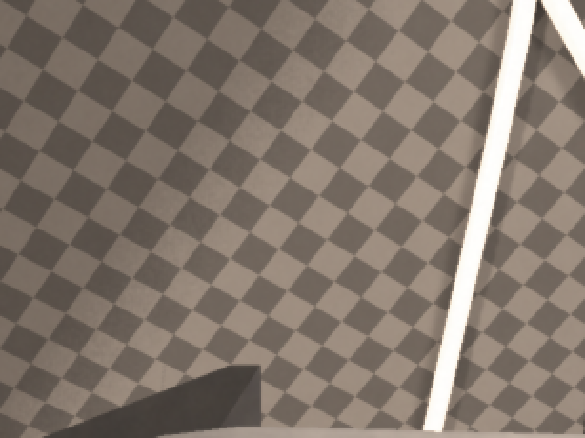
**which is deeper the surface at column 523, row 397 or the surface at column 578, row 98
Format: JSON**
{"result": "surface at column 523, row 397"}

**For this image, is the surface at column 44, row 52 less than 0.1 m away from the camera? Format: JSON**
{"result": false}

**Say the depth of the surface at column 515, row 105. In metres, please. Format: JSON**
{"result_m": 0.208}

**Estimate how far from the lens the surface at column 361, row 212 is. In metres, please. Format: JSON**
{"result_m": 0.216}

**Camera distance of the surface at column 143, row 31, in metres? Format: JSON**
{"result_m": 0.194}

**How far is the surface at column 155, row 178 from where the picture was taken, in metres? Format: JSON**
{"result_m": 0.208}

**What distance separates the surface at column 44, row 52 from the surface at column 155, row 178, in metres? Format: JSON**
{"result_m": 0.036}

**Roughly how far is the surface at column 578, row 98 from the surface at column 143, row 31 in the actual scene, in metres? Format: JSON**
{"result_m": 0.099}

